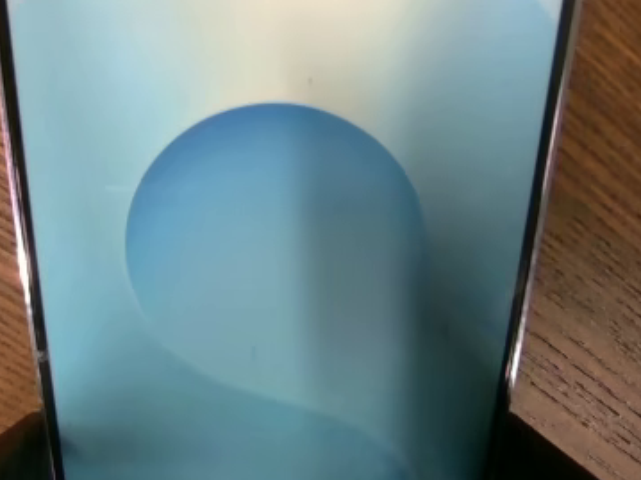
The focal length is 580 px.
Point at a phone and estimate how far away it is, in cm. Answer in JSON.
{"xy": [283, 77], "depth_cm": 7.1}
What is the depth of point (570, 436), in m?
0.10
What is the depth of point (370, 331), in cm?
8.1
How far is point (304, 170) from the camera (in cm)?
7.4
